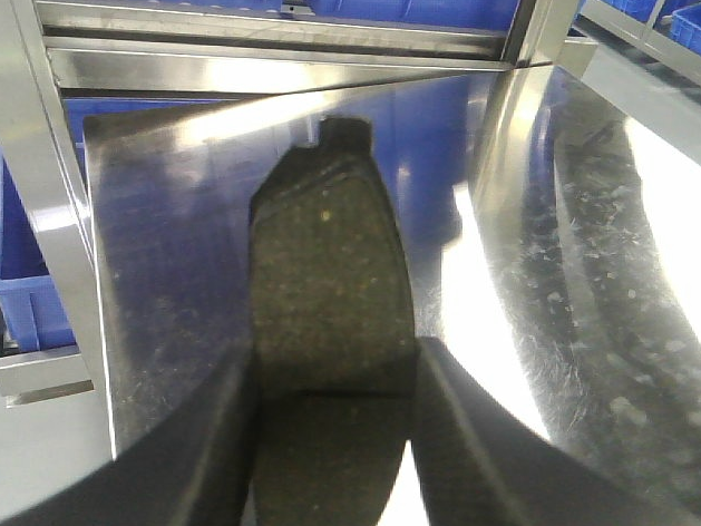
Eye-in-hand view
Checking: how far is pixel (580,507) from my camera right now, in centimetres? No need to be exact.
roughly 6cm
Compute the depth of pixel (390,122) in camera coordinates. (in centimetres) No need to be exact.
roughly 60cm
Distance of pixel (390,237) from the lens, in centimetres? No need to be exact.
roughly 11cm
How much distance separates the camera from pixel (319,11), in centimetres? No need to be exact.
roughly 68cm
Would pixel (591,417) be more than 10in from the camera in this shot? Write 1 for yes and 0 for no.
1
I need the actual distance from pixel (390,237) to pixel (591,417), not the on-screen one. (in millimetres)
roughly 310mm
